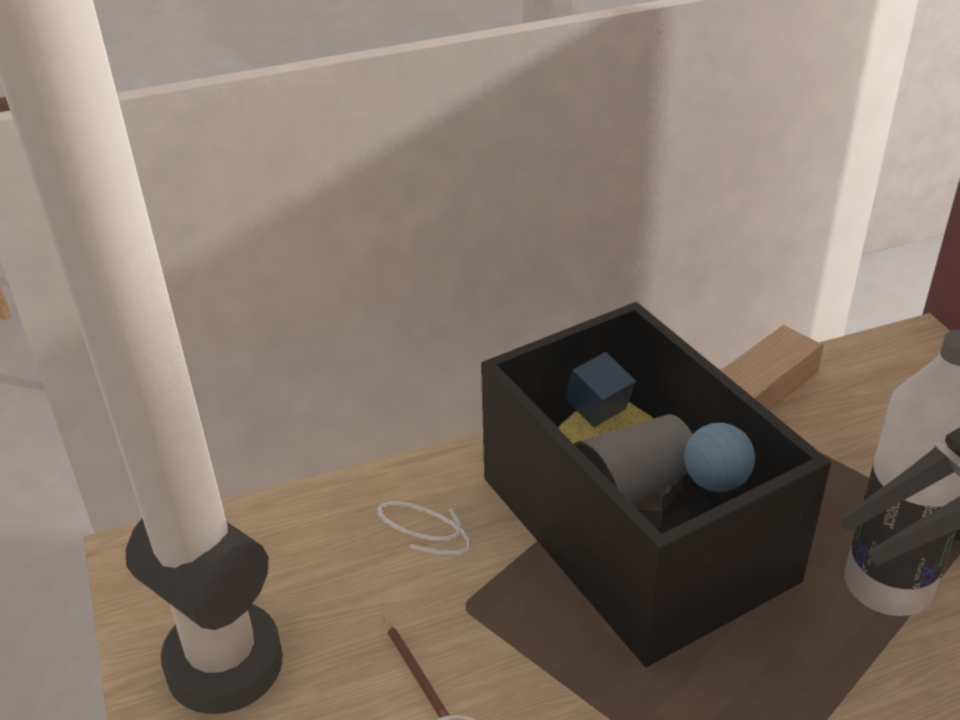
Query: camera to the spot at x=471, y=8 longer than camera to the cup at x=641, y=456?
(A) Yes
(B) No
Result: (A) Yes
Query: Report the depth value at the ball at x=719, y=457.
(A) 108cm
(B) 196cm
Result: (A) 108cm
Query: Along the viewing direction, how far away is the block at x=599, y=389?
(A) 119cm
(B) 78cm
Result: (A) 119cm
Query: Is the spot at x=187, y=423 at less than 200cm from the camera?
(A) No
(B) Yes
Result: (B) Yes
